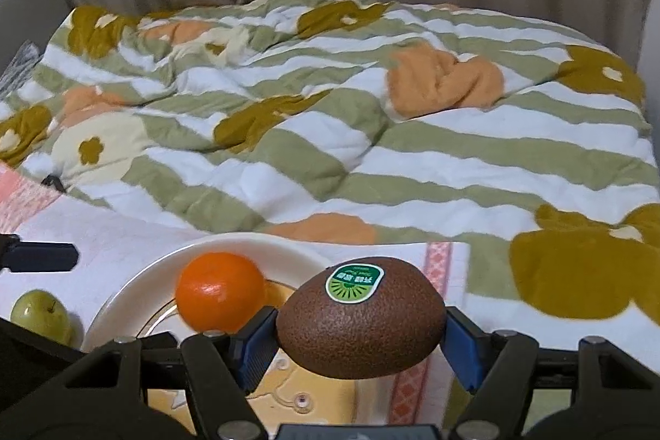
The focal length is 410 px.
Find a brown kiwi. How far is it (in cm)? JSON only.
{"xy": [360, 319], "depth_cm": 11.7}
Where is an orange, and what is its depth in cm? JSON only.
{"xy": [221, 291], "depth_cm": 22.2}
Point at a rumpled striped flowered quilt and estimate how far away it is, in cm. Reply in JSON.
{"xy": [352, 128], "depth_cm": 64.0}
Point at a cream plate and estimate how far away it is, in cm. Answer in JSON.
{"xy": [133, 297], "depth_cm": 24.9}
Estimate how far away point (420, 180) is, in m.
0.594
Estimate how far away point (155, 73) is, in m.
0.875
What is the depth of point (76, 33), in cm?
91.7
